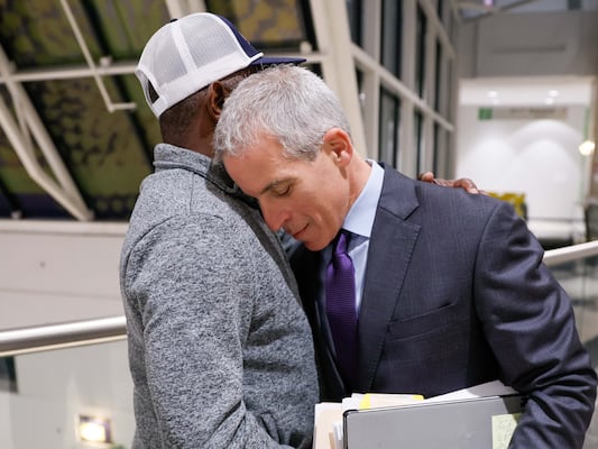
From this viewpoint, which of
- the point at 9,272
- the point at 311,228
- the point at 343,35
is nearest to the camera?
the point at 311,228

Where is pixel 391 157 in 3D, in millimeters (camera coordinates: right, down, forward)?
(1259, -914, 7514)

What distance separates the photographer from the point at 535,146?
16.7m

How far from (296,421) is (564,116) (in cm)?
1801

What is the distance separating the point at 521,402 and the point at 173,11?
4123mm

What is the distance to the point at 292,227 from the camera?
112cm

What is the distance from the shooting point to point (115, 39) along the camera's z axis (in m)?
5.22

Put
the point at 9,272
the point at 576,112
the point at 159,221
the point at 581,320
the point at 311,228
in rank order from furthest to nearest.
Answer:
1. the point at 576,112
2. the point at 9,272
3. the point at 581,320
4. the point at 311,228
5. the point at 159,221

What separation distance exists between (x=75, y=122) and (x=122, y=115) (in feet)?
1.97

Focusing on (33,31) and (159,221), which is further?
(33,31)

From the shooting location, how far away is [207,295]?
35.6 inches

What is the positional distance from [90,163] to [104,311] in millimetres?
1937

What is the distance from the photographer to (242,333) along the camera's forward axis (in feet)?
3.30

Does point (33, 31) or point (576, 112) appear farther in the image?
point (576, 112)

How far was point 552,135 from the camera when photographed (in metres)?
16.7

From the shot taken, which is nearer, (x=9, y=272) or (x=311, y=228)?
(x=311, y=228)

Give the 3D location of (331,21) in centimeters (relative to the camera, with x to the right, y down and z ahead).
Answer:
(26, -160, 432)

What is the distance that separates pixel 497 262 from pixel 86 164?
20.6 ft

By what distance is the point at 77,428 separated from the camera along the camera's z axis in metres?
2.23

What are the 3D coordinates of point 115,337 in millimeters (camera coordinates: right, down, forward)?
(-644, 395, 1908)

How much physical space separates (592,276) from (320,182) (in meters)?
3.41

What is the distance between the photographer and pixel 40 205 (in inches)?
280

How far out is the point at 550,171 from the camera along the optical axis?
16682 millimetres
